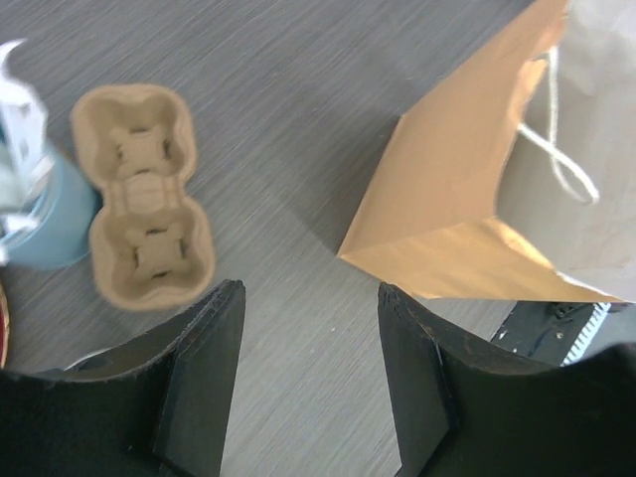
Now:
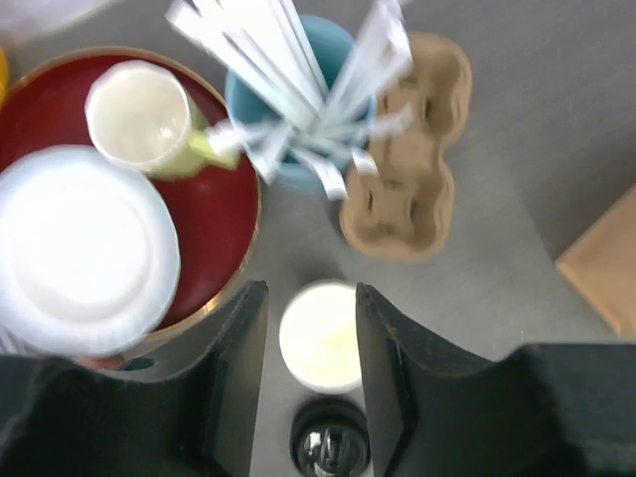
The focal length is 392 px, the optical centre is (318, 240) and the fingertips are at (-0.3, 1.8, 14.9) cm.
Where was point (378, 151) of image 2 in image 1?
[118, 205]
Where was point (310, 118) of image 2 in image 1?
[10, 191]
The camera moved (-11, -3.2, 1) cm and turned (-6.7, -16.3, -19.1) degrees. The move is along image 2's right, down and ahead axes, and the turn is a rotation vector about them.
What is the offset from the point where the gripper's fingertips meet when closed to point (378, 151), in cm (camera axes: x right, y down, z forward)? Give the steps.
Same point in image 1: (118, 205)
Lens distortion: small
Corrected for the turn = (118, 205) rotated by (6.7, 16.3, 19.1) degrees = (266, 122)
Parallax in x = 266 − 378 = -112 px
Pixels from centre = 266 − 318 = -52 px
Depth = (focal length × move right − pixels from centre × move ahead) ÷ parallax = (392 × (-11) − (-52) × 1) ÷ (-112) = (-4312 − (-52)) ÷ (-112) = -4260 ÷ (-112) = 38.0 cm
Right of the camera = (x − centre x) × depth ÷ focal length = (378 − 318) × 38.0 ÷ 392 = 5.8 cm
Down from the camera = (y − centre y) × depth ÷ focal length = (151 − 240) × 38.0 ÷ 392 = -8.6 cm
Offset = (right, down, depth) − fingertips = (5.8, -8.6, 38.0) − (-0.3, 1.8, 14.9) = (6.1, -10.4, 23.1) cm
Between the fingers? no
